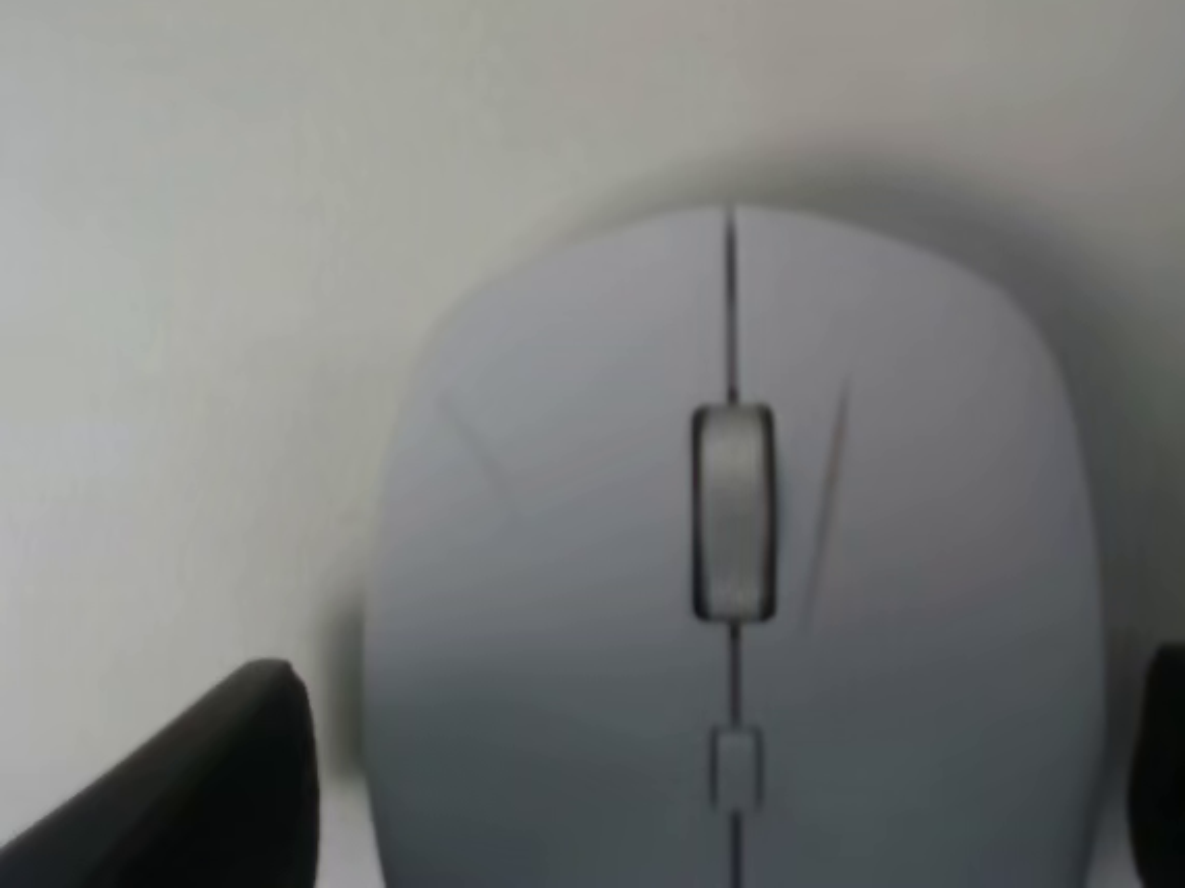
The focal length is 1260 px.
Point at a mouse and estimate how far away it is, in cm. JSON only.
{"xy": [735, 602], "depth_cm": 10.3}
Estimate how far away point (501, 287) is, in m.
0.109
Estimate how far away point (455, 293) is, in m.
0.123
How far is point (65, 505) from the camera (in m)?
0.130
